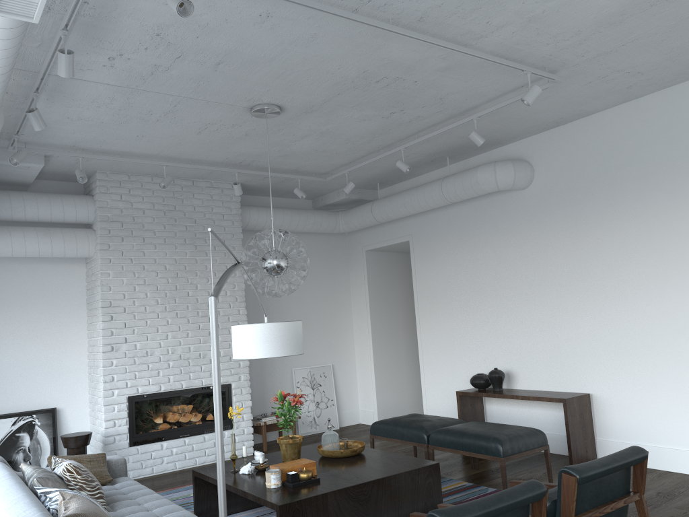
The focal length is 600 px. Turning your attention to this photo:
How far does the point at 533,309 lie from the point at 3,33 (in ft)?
17.1

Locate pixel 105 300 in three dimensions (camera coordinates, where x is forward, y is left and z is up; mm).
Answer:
(6193, 2476, -436)

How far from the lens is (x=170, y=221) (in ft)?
21.9

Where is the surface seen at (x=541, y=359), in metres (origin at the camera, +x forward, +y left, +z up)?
(6.09, -2.01, -1.03)

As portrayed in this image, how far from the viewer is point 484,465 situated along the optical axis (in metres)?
5.67

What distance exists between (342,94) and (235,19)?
1396mm

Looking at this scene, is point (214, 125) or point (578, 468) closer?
point (578, 468)

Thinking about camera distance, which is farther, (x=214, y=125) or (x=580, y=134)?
(x=580, y=134)

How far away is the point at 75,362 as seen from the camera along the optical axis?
6.48 meters

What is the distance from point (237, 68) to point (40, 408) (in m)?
4.33

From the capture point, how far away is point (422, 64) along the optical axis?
4.26m

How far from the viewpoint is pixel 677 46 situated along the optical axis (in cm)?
427

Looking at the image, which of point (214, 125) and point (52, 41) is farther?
point (214, 125)

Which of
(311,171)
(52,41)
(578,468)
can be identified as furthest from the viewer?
(311,171)

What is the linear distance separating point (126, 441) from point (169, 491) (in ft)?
2.99

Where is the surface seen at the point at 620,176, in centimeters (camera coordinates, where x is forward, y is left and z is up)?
(542, -250, 75)

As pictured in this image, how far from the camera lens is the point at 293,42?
378 centimetres

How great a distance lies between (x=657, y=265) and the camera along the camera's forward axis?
5142 millimetres

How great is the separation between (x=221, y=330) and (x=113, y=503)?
3.17 metres

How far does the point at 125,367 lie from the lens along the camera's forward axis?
20.4 ft

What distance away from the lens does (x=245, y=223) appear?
7394 mm

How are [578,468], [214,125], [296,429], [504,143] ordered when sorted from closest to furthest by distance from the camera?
[578,468] → [214,125] → [504,143] → [296,429]

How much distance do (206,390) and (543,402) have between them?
3623 mm
